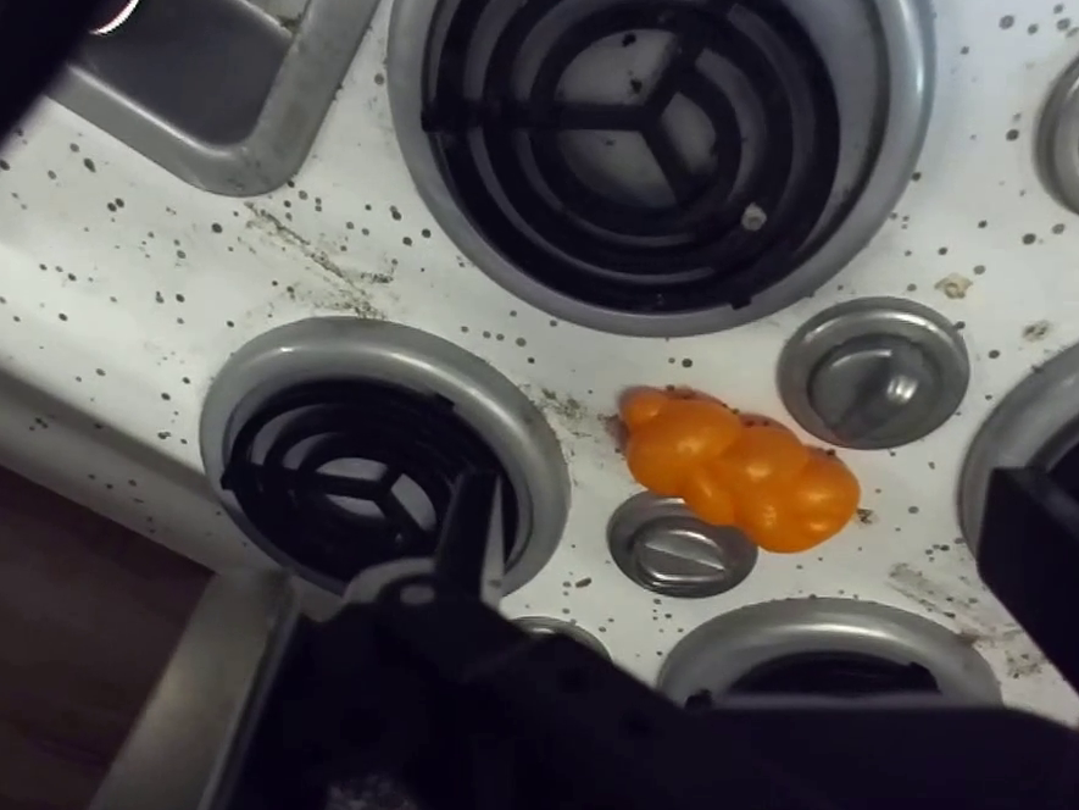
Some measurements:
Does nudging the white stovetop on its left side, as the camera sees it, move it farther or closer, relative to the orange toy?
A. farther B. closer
B
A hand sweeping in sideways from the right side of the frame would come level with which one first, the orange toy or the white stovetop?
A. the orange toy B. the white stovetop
A
